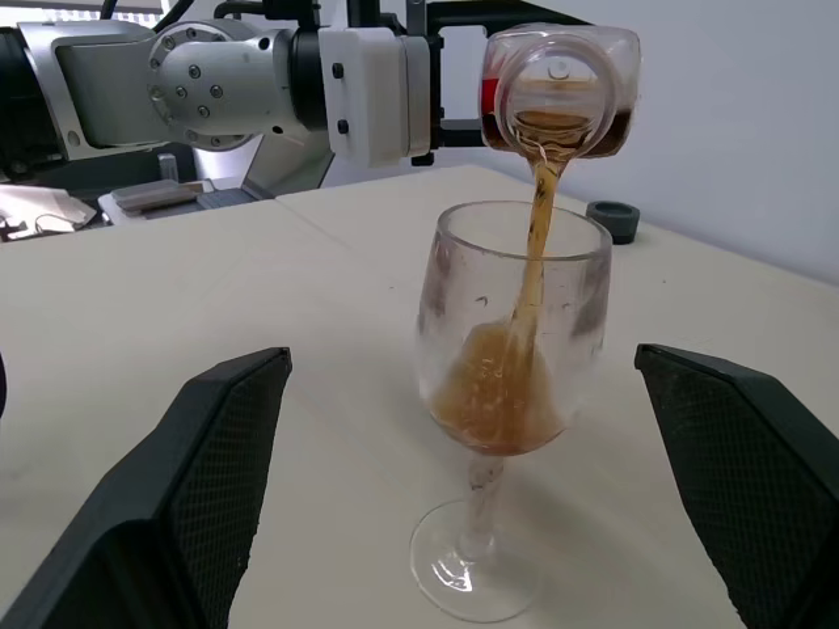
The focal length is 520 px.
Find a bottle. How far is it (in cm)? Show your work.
Position in the image: (548, 72)
Endpoints: (482, 87), (636, 94)
Size in pixels = √((636 − 482)² + (94 − 87)²) = 154 px
True size ≈ 4.7 cm
Depth = focal length × true size ÷ size in pixels = 520 × 4.7 ÷ 154 = 15.9 cm
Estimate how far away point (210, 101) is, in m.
0.236
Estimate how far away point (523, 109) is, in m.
0.162
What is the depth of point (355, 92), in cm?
19.1
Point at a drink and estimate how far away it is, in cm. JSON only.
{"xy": [493, 402], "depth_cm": 17.1}
